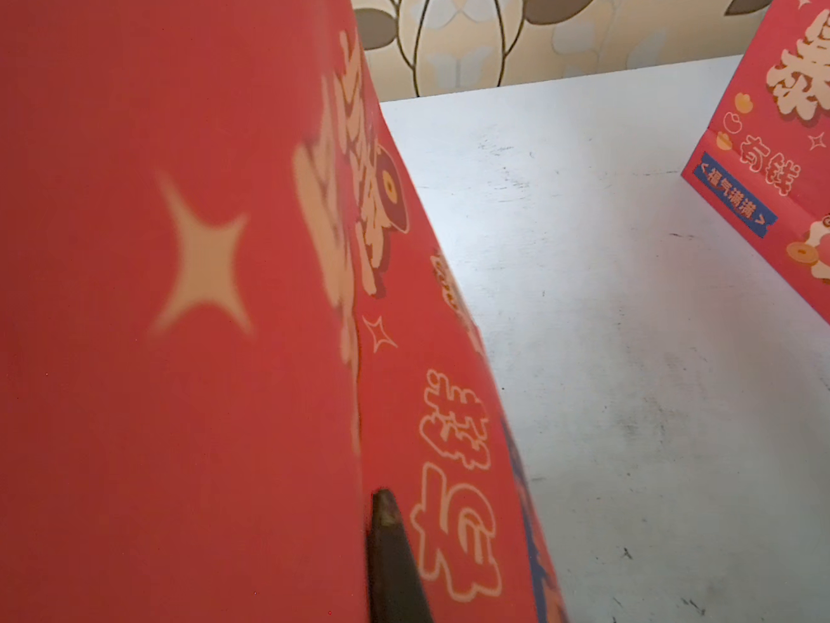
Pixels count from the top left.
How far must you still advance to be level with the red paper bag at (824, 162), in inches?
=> 10.6
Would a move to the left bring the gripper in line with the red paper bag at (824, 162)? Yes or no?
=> no
